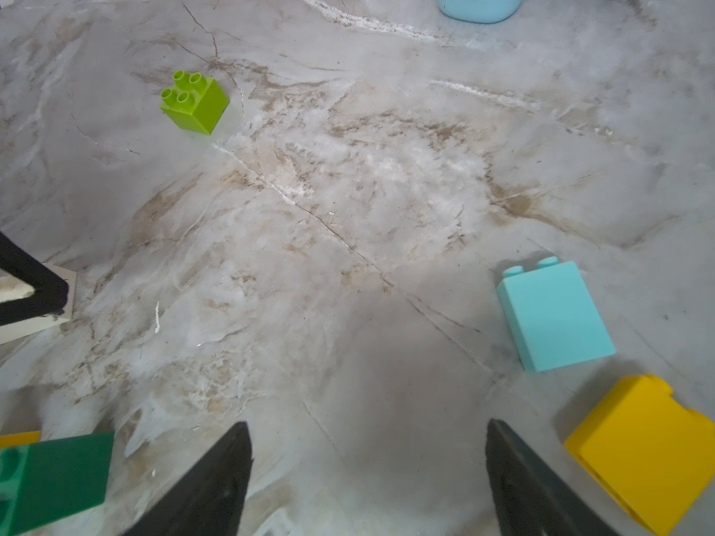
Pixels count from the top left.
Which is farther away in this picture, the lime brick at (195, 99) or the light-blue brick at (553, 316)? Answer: Probably the lime brick.
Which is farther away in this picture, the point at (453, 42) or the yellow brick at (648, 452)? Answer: Probably the point at (453, 42).
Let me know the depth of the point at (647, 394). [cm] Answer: Depth: 10.9 centimetres.
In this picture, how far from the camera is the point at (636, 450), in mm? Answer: Approximately 105 millimetres.
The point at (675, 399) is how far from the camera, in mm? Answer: I'd say 118 millimetres.
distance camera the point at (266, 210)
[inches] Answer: Close to 7.6 inches.
